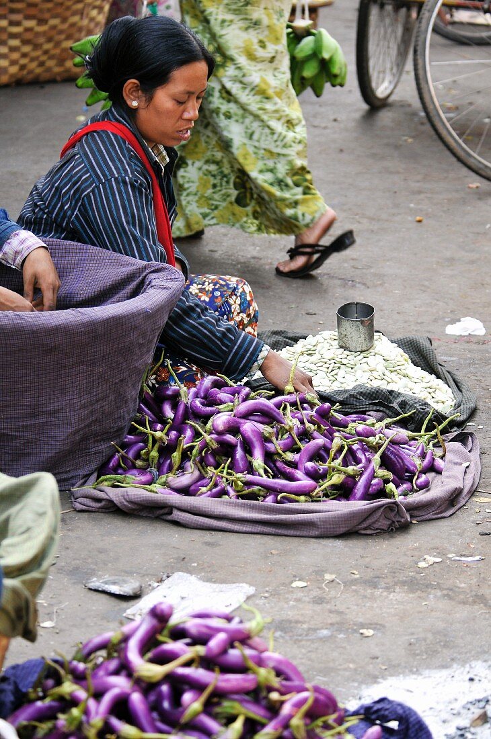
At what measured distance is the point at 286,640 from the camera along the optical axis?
1970mm

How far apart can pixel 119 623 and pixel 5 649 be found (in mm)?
517

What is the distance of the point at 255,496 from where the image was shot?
257 centimetres

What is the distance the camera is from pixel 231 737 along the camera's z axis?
1.40m

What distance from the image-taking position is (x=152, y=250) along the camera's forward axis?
8.90 ft

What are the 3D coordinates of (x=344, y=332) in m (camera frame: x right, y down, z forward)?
(0.34, -0.12, 3.21)

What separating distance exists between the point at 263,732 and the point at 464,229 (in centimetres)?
385

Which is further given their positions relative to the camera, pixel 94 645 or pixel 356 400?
pixel 356 400

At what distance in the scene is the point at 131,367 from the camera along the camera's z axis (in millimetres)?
2523

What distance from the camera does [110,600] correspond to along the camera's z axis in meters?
2.08

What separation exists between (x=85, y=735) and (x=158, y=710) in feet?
0.38

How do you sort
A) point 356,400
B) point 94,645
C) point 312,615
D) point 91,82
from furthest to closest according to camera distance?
point 91,82
point 356,400
point 312,615
point 94,645

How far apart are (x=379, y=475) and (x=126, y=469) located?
0.70 meters

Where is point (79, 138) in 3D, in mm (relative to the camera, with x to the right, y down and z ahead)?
(-478, -667, 2730)

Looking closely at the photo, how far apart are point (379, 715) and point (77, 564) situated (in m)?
0.86

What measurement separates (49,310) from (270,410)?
0.68 metres

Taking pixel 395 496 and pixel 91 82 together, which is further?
pixel 91 82

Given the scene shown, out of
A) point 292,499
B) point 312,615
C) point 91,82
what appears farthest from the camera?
point 91,82

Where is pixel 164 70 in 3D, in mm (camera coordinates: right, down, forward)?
(-225, -831, 2631)

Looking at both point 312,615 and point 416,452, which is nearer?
point 312,615

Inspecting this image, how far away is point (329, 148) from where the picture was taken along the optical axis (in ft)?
19.7

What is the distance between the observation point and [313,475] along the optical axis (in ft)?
8.52

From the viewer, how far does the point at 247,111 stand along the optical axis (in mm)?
4039
